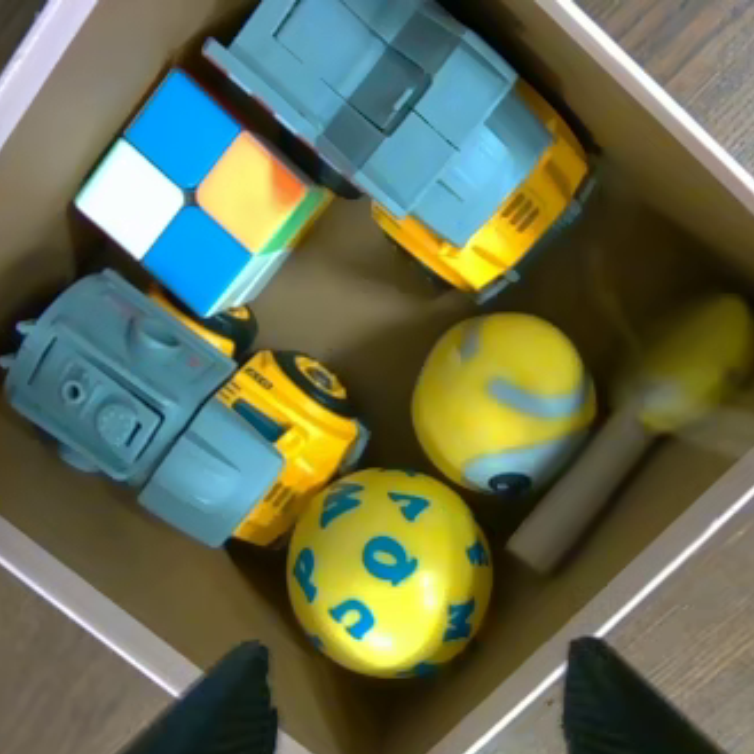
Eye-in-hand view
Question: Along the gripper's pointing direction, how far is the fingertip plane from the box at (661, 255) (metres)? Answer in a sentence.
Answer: The fingertips would draw level with the box at (661, 255) after a forward move of 0.180 m.

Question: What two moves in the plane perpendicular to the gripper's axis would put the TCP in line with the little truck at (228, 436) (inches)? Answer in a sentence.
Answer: Aligning the claw with the little truck at (228, 436) in the gripper frame takes 2.2 in left and 1.0 in down.

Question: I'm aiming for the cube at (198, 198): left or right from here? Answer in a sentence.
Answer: Aligning the TCP with the cube at (198, 198) requires a shift to the left.

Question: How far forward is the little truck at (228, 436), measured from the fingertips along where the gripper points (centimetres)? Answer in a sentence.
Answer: Ignoring sideways offset, the little truck at (228, 436) is ahead of the fingertips along the gripper's pointing direction by 11.6 cm.

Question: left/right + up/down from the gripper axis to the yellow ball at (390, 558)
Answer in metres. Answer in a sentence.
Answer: In the gripper's frame, pointing the fingers straight at the yellow ball at (390, 558) calls for a shift of 0.010 m left and 0.056 m down.

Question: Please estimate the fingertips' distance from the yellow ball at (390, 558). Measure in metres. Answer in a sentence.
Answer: The gap between the jaw tips and the yellow ball at (390, 558) is about 0.115 m.

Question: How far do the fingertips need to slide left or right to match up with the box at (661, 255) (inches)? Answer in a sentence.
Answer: The left/right displacement of the box at (661, 255) relative to the tool tip is 3.1 in right.

